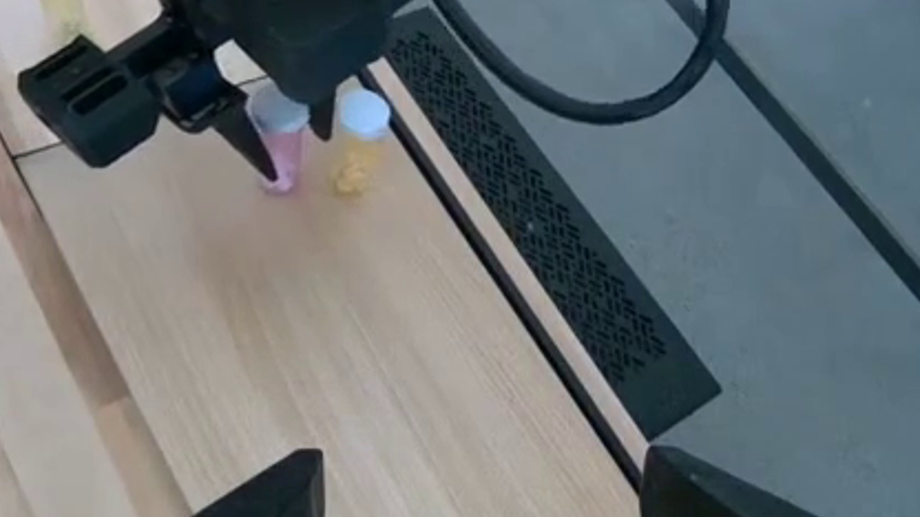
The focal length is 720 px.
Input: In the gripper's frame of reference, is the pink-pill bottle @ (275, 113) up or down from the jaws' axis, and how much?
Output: 4.5 cm up
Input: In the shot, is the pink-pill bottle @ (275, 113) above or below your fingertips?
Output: above
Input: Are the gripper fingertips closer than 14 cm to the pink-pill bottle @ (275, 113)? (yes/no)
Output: no
